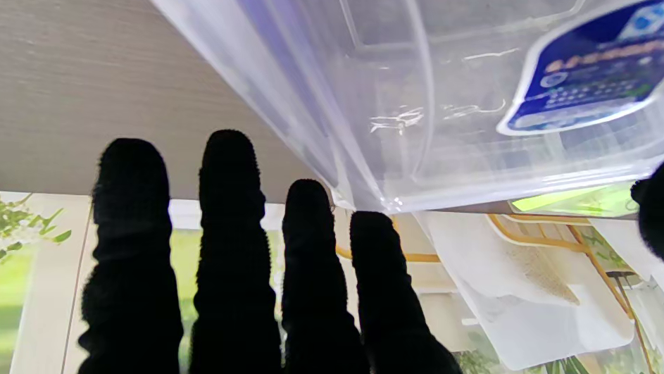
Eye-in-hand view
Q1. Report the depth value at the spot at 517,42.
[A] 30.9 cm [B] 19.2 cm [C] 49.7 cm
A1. [B]

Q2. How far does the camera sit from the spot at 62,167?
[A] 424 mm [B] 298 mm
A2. [B]

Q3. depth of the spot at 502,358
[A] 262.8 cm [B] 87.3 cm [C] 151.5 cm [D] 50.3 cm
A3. [D]

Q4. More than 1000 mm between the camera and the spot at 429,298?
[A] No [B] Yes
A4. [A]

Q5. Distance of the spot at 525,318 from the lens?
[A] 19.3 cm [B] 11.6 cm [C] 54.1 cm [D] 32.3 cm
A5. [C]

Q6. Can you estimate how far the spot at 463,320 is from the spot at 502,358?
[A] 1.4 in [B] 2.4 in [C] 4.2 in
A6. [B]

